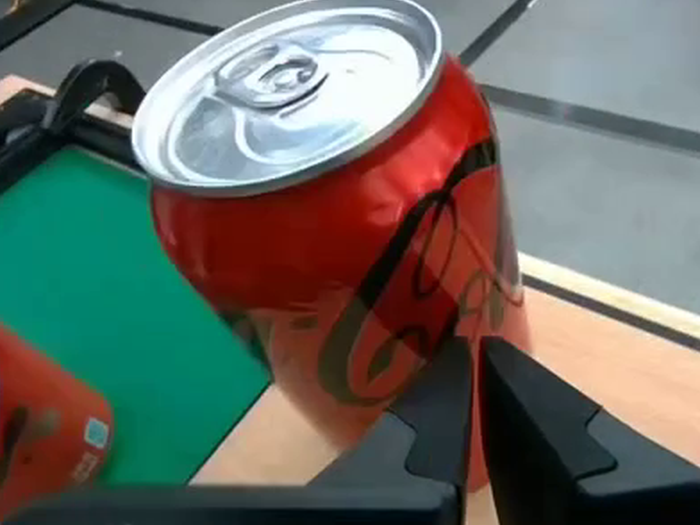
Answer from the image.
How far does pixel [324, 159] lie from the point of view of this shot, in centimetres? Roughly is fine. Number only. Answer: 9
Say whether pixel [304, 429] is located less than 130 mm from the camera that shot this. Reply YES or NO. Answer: NO
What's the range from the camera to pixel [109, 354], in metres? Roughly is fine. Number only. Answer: 0.31
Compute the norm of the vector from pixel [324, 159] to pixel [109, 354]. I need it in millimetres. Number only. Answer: 258
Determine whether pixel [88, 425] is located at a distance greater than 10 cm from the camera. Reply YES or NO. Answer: YES
